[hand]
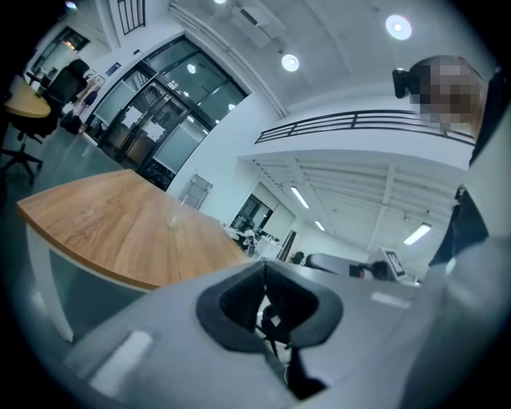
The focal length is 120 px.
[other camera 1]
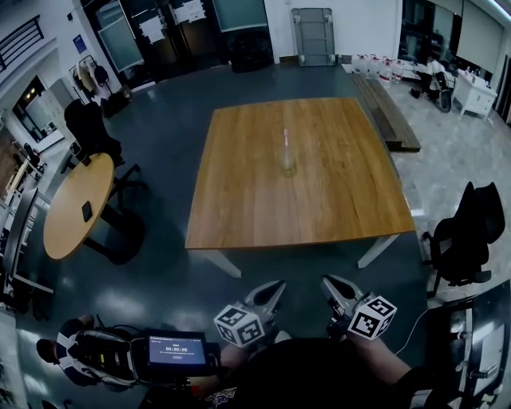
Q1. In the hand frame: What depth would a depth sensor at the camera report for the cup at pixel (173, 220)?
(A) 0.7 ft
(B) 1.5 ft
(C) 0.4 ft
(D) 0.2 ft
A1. B

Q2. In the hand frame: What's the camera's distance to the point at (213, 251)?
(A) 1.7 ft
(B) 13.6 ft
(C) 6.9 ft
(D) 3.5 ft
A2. A

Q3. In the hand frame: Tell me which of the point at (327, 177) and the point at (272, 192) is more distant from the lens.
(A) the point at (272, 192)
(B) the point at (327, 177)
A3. A

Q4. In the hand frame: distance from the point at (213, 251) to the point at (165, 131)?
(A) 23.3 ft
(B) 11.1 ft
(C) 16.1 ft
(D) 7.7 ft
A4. B

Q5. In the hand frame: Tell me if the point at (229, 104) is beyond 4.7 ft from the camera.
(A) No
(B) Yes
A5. B

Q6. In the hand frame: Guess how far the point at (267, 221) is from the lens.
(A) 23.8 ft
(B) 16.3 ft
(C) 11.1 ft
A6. B

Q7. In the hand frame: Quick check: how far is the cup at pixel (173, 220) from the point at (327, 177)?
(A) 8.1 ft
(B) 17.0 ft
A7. A

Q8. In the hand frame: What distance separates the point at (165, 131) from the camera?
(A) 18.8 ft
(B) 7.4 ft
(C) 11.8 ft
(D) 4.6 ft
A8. B

